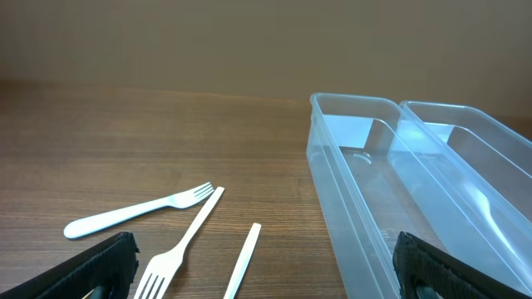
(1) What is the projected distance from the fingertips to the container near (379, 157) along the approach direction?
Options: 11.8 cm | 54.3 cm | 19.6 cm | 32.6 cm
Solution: 32.6 cm
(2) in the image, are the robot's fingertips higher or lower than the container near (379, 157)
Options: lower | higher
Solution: lower
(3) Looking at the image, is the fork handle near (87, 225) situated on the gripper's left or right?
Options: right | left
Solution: left
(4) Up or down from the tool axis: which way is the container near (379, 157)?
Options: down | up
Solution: down
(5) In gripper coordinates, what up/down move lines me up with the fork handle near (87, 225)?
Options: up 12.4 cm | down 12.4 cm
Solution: down 12.4 cm
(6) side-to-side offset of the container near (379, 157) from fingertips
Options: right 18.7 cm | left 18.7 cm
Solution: right 18.7 cm
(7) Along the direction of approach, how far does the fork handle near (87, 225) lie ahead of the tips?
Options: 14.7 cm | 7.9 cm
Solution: 14.7 cm
